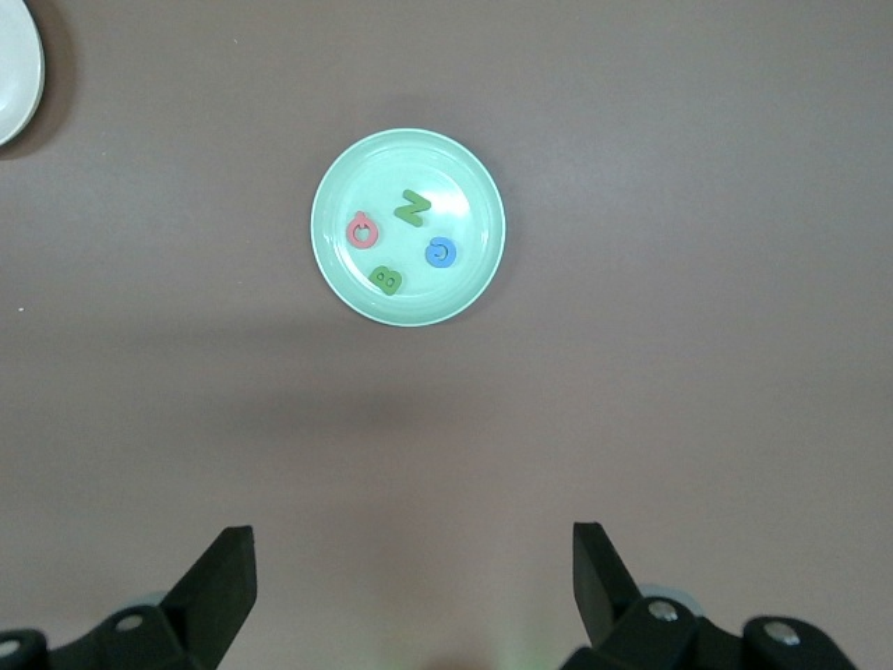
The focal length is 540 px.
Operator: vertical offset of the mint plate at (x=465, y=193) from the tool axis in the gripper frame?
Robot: Up: 6.4 inches.
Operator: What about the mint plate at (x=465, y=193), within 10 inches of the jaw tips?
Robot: No.
